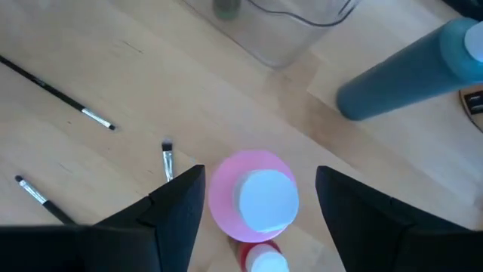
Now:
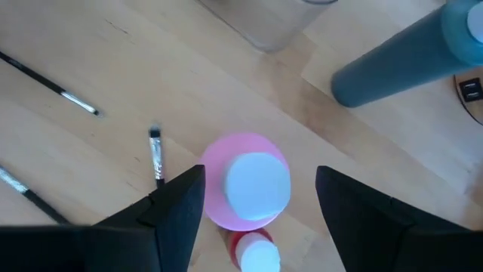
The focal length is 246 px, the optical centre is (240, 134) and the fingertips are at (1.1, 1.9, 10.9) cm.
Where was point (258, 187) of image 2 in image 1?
[269, 201]
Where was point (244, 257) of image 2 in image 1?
[253, 267]
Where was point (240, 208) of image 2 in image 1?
[251, 221]
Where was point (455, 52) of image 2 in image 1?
[454, 70]
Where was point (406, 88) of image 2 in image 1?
[409, 103]
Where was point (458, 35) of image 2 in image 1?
[457, 54]
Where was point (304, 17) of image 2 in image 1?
[308, 37]
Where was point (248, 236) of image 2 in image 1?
[258, 247]
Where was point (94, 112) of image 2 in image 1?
[110, 127]
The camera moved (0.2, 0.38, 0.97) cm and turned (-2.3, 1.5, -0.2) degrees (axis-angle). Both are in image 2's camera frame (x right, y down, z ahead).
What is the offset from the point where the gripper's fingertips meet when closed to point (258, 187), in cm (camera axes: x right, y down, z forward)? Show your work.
Match in image 1: (269, 201)
Lens distortion: small
Corrected for the turn = (269, 201) rotated by (2.3, -1.5, 0.2) degrees = (262, 190)
Disparity in x = 262 − 258 = 4 px, too small to triangulate
Depth by eye ≈ 9.5 cm
Right of the camera = (x − centre x) × depth / focal length = (258 − 240) × 9.5 / 246 = 0.7 cm
Down from the camera = (y − centre y) × depth / focal length = (187 − 134) × 9.5 / 246 = 2.0 cm
Offset = (right, down, depth) − fingertips = (0.7, 2.0, 9.5) − (1.1, 1.9, 10.9) = (-0.4, 0.1, -1.4) cm
If I closed now, would that point be between the fingertips? yes
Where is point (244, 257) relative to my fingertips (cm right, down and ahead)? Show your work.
Match in image 1: (253, 267)
Lens distortion: small
Corrected for the turn = (253, 267) rotated by (2.3, -1.5, 0.2) degrees = (246, 254)
Disparity in y = 254 − 257 = -3 px, too small to triangulate
Depth by eye ≈ 15.5 cm
Right of the camera = (x − centre x) × depth / focal length = (244 − 240) × 15.5 / 246 = 0.3 cm
Down from the camera = (y − centre y) × depth / focal length = (257 − 134) × 15.5 / 246 = 7.8 cm
Offset = (right, down, depth) − fingertips = (0.3, 7.8, 15.5) − (1.1, 1.9, 10.9) = (-0.8, 5.9, 4.6) cm
If I closed now, would that point be between the fingertips? no
